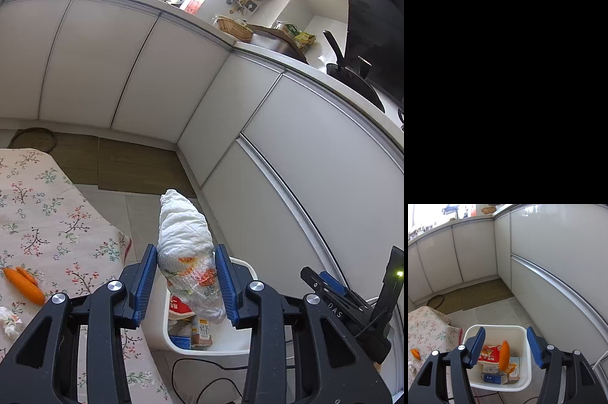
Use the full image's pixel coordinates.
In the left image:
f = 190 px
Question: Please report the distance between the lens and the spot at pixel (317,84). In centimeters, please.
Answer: About 43.2 centimeters.

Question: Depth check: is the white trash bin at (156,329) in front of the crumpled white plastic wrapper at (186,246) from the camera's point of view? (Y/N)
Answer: N.

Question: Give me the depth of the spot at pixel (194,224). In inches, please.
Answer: About 4.7 inches.

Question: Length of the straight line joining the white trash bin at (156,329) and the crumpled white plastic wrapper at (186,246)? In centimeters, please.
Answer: About 25.1 centimeters.

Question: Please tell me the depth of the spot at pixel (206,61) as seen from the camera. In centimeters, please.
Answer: About 74.7 centimeters.

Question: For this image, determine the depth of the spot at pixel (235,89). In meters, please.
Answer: About 0.717 meters.

